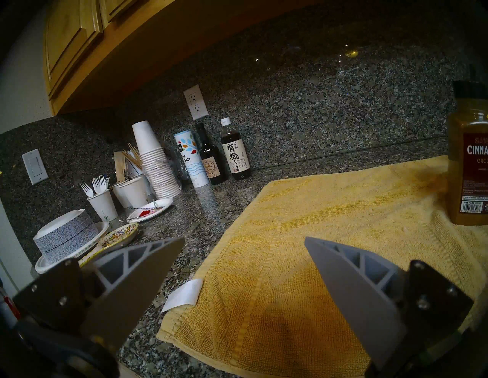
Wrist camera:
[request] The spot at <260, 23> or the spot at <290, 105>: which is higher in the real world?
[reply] the spot at <260, 23>
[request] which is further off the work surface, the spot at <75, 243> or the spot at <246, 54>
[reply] the spot at <246, 54>
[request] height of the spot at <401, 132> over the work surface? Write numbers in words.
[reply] three centimetres
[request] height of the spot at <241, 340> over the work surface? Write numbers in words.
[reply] zero centimetres
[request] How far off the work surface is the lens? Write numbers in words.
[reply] seventeen centimetres
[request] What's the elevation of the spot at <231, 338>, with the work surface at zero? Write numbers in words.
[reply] zero centimetres
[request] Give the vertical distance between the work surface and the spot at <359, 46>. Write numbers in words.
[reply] thirty centimetres
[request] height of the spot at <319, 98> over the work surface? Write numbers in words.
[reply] eighteen centimetres
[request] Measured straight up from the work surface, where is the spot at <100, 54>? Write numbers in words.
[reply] forty-eight centimetres
